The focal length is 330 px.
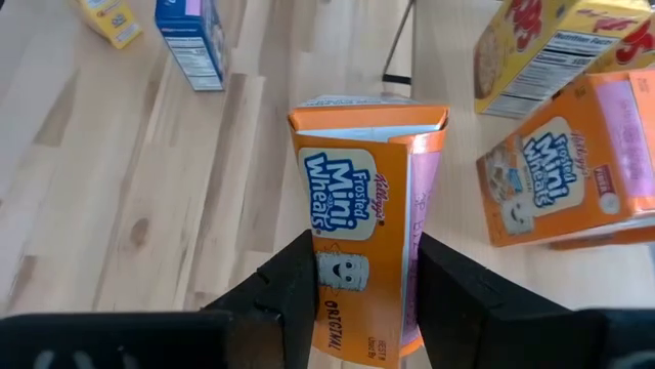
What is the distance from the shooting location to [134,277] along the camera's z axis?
361 mm

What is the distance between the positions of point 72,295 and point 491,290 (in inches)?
17.00

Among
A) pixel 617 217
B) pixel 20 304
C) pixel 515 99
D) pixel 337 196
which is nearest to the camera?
pixel 337 196

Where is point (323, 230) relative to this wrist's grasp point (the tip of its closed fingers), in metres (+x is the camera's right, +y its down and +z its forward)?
(-0.013, -0.007, -0.023)

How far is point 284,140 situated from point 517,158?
279mm

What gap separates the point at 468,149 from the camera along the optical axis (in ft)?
0.909

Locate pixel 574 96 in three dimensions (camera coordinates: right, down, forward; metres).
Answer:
(0.124, -0.045, 0.170)

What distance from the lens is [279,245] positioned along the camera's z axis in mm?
385

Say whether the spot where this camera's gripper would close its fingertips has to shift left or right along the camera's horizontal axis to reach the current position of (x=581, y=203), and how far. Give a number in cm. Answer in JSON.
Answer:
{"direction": "right", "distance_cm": 11.6}

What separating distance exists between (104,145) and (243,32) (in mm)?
234

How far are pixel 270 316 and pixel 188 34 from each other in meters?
0.355

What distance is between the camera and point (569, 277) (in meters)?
0.253

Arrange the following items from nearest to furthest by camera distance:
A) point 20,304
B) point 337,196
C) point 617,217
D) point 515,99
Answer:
point 337,196, point 617,217, point 515,99, point 20,304

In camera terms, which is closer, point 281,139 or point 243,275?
point 243,275

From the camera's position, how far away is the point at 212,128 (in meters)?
0.420

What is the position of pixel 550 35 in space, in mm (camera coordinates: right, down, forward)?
(131, -90, 198)

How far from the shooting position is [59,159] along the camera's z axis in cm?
39.0

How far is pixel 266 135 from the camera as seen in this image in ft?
1.390

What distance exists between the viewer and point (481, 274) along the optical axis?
0.239 feet

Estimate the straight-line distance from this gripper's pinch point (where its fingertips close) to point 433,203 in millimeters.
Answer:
166

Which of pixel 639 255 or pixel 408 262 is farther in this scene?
pixel 639 255

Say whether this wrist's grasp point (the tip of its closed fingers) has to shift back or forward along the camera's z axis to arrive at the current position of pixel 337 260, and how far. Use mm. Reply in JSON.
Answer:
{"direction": "back", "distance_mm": 21}

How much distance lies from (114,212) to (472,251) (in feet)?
1.248

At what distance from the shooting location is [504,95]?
0.256 metres

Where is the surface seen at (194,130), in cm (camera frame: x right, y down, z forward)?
(-17.4, -6.8, 41.7)

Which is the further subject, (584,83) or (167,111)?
(167,111)

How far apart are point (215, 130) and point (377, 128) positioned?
380 mm
